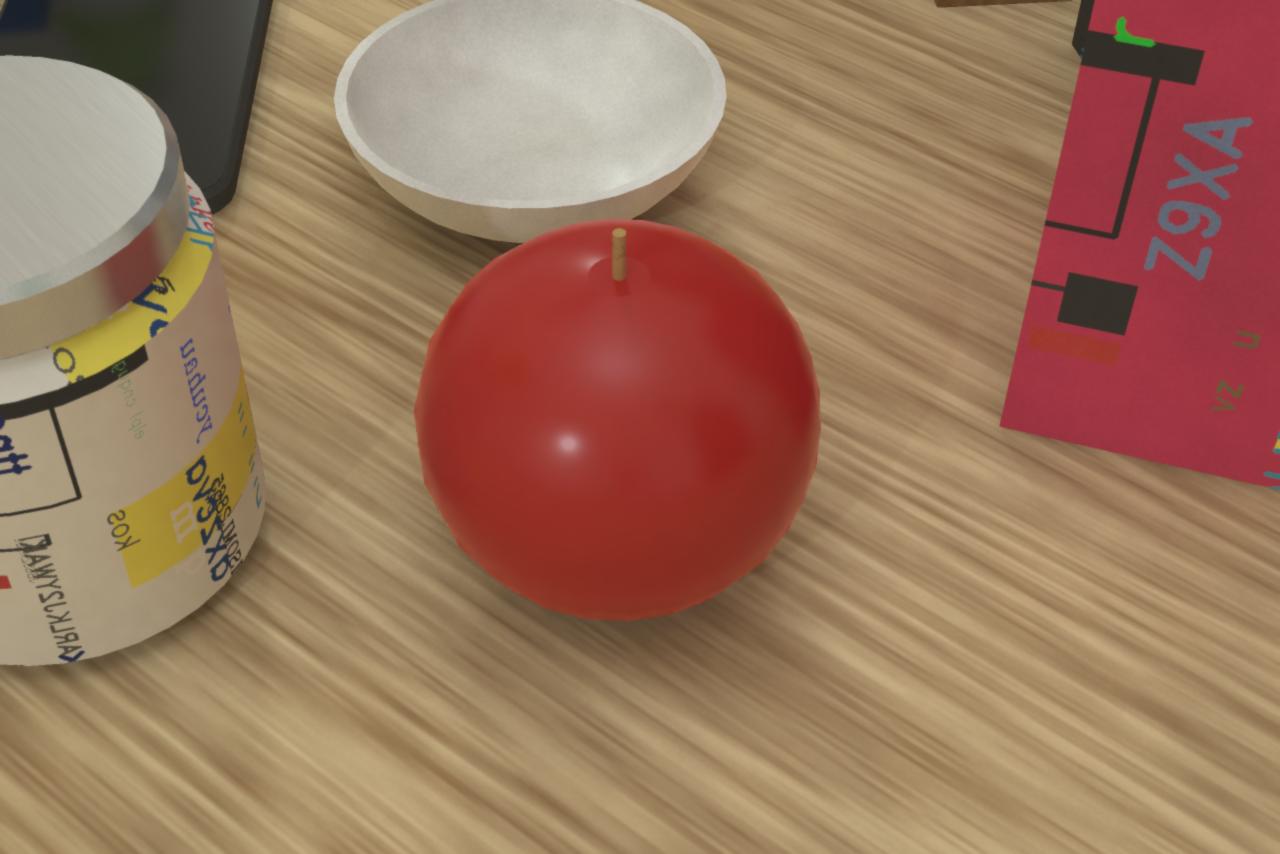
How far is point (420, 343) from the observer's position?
0.418 m

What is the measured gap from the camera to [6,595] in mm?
327

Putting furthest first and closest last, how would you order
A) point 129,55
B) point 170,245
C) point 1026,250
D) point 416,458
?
point 129,55 → point 1026,250 → point 416,458 → point 170,245

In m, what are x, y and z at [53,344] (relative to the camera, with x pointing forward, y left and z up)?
(0.297, 0.100, 0.014)

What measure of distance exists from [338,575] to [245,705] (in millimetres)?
36

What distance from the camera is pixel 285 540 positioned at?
374 millimetres

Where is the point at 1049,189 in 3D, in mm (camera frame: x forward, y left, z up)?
(464, -109, 63)

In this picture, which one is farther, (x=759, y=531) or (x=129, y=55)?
(x=129, y=55)

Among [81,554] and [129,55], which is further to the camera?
[129,55]

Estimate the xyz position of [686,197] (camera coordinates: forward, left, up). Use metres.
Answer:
(0.460, -0.012, 0.061)

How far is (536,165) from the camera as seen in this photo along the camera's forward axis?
0.462 meters

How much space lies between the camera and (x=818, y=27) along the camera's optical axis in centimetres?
51.9

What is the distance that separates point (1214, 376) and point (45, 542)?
239 mm

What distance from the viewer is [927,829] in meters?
0.325

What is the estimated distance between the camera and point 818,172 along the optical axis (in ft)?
1.536

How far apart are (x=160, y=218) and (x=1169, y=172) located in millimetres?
191

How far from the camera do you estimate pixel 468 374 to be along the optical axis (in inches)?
12.62

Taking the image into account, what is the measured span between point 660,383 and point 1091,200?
0.103 m

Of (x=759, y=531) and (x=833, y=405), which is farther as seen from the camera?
(x=833, y=405)

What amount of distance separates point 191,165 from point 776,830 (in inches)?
9.42

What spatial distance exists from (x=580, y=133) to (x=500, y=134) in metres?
0.022

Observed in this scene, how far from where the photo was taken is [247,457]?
35.5 cm

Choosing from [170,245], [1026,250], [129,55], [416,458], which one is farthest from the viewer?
[129,55]
